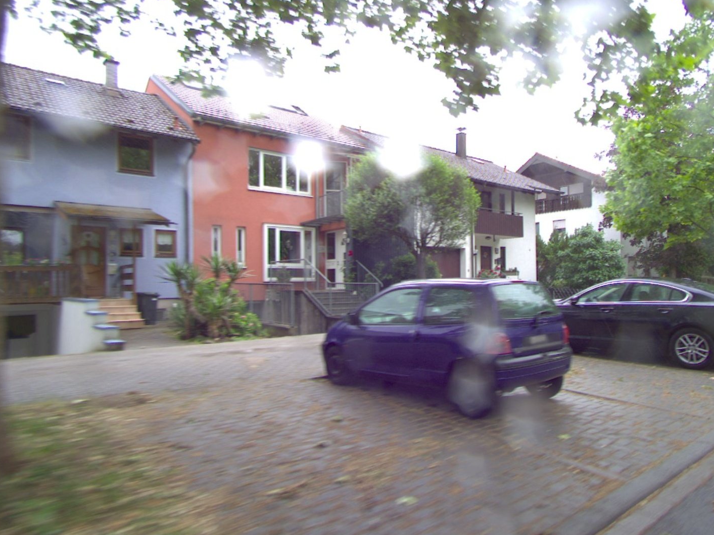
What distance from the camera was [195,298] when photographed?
13.4 meters

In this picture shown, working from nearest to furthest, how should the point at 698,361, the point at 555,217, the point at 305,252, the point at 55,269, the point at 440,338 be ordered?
1. the point at 440,338
2. the point at 698,361
3. the point at 55,269
4. the point at 305,252
5. the point at 555,217

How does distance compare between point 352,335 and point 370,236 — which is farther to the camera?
point 370,236

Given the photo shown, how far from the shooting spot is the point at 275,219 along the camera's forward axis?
62.5ft

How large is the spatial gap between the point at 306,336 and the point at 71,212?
279 inches

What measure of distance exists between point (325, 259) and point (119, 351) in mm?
11473

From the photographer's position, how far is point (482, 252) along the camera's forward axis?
24686mm

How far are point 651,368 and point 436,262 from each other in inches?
437

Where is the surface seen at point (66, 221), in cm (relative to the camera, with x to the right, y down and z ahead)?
(-844, -129, 1502)

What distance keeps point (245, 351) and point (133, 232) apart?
8.93 meters

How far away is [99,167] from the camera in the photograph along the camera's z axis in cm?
1557

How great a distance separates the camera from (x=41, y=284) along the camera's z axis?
14.1 m

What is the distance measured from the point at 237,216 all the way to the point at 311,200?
10.4 ft

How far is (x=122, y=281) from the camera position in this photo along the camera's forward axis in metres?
15.8

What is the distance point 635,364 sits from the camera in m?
7.90

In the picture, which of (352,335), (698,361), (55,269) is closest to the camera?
(352,335)

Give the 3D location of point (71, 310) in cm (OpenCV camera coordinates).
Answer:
(-725, 105, 1310)

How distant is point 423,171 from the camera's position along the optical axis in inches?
610

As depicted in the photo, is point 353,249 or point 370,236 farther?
point 353,249

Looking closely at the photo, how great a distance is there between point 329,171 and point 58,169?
31.2ft

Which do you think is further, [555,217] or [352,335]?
[555,217]

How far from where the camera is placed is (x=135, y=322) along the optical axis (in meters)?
13.8

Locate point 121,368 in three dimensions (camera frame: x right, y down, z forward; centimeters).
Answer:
(-352, 146, 766)
